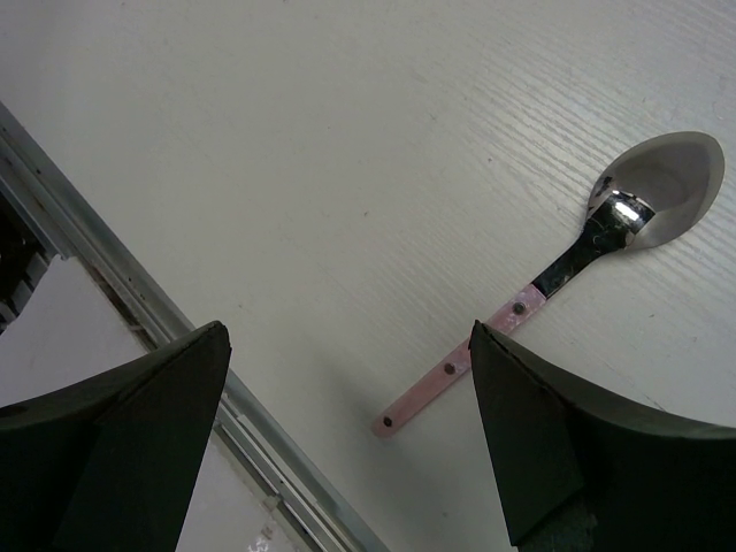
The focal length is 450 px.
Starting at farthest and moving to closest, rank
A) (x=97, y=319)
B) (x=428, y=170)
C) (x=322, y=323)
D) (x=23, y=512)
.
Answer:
(x=97, y=319) > (x=322, y=323) > (x=428, y=170) > (x=23, y=512)

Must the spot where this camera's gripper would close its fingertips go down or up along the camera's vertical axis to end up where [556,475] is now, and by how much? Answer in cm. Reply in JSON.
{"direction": "down", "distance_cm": 1.9}

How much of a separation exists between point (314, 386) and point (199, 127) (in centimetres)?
18.7

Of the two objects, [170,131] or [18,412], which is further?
[170,131]

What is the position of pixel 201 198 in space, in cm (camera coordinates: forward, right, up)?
(29.9, -11.1, 5.6)

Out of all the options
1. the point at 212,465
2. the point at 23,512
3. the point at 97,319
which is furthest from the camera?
the point at 97,319

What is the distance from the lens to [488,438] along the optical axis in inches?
5.09

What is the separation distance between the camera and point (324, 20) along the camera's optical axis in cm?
26.2

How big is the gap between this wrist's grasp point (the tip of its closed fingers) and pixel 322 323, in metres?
0.118

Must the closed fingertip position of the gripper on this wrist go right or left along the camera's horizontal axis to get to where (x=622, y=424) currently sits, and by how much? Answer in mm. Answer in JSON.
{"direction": "right", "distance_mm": 45}

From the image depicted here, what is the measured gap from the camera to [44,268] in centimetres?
36.1

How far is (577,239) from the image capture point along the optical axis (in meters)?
0.205

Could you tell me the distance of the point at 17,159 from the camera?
380 millimetres

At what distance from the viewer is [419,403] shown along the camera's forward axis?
0.240 metres

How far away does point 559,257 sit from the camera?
0.690ft

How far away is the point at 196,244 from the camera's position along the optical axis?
301mm

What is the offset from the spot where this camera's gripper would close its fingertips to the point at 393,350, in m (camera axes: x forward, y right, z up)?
(0.098, 0.020, -0.020)

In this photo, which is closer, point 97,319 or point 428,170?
point 428,170

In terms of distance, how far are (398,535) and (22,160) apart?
0.416 m

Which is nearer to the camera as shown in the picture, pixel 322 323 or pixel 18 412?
pixel 18 412

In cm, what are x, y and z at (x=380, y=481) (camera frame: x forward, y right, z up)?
(25.2, 0.7, -11.1)

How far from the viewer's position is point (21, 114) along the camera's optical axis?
0.375 metres

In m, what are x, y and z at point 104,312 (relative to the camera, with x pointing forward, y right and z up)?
(0.332, -0.196, -0.022)

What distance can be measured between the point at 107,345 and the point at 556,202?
314 mm

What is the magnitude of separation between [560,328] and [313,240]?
0.468ft

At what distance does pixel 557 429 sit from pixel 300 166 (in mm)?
224

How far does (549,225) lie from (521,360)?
129 mm
